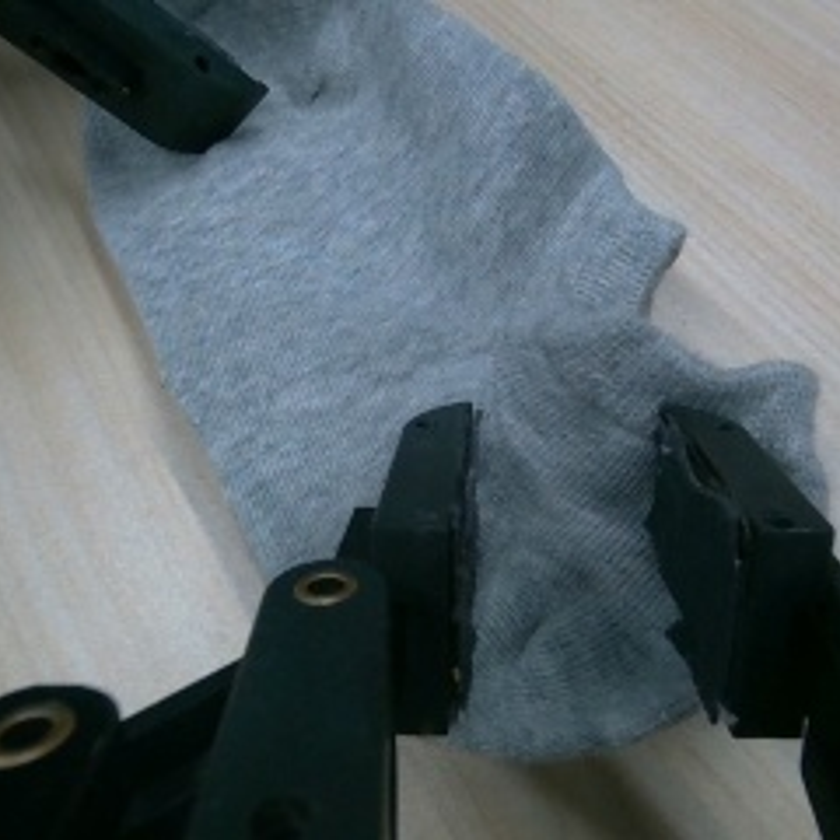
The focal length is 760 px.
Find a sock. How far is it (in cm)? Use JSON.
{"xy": [358, 225], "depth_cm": 12.5}
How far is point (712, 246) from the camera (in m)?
0.140
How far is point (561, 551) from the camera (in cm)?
9.4
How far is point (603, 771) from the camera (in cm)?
9.5
